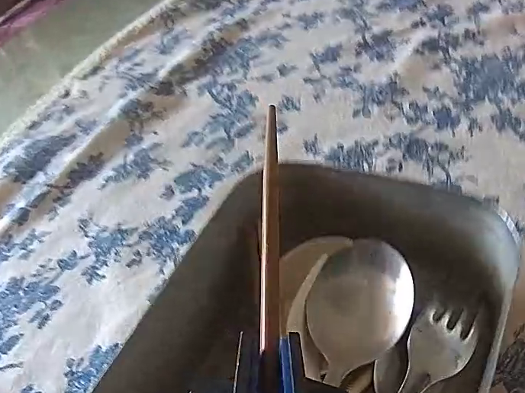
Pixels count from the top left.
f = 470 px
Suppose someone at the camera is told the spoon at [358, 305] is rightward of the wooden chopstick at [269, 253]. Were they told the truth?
yes
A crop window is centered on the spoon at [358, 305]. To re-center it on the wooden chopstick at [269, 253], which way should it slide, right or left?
left
